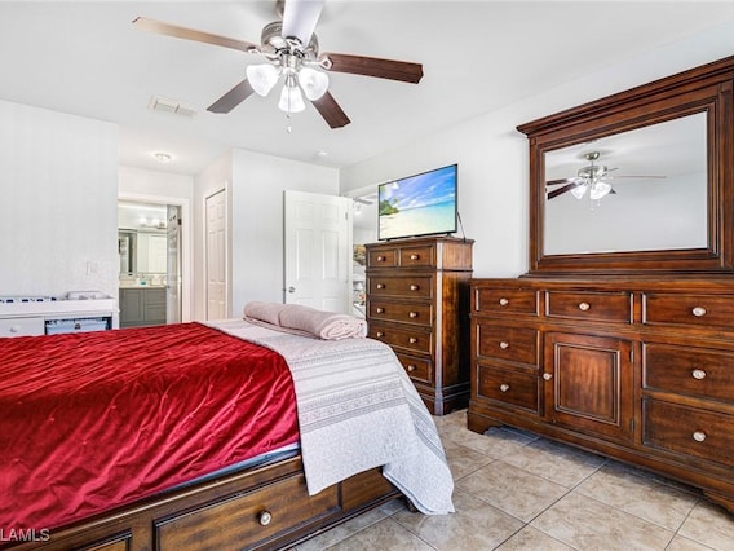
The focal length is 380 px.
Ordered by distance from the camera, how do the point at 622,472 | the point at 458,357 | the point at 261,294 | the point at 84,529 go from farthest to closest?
the point at 261,294 → the point at 458,357 → the point at 622,472 → the point at 84,529

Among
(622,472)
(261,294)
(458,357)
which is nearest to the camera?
(622,472)

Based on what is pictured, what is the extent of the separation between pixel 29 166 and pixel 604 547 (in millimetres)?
4620

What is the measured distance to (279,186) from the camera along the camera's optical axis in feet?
14.9

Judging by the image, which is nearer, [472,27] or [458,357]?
[472,27]

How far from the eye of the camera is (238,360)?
1.47 meters

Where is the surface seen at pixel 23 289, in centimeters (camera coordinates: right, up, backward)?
(-283, -11, -321)

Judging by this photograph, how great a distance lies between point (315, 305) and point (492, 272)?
2245mm

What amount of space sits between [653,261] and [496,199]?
1241 mm

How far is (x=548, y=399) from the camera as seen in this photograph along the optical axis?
2.33 meters

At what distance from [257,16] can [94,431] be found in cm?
206

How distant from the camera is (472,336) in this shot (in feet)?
9.17

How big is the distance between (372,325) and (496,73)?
2322mm

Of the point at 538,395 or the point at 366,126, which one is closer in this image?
the point at 538,395

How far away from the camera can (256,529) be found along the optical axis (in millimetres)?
1363

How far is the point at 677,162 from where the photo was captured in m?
2.21

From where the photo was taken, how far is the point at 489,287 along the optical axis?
2670 mm

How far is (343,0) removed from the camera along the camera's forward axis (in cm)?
191

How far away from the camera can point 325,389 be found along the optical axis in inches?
59.3

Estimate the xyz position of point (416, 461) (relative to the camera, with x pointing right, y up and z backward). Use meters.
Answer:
(0.22, -0.81, -1.66)

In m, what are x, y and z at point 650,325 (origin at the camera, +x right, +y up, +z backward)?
(1.46, -0.26, -1.93)

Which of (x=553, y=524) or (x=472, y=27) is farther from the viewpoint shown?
(x=472, y=27)

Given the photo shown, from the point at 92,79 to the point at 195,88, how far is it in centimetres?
68
